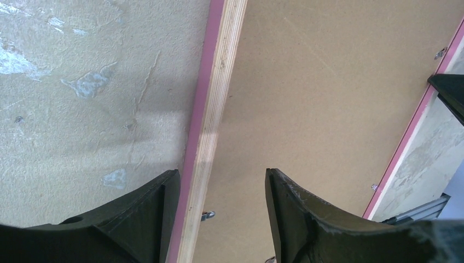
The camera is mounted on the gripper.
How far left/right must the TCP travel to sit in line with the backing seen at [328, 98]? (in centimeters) 10.2 cm to the right
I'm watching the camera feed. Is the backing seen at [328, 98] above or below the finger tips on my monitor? above
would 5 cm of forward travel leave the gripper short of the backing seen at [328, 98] yes
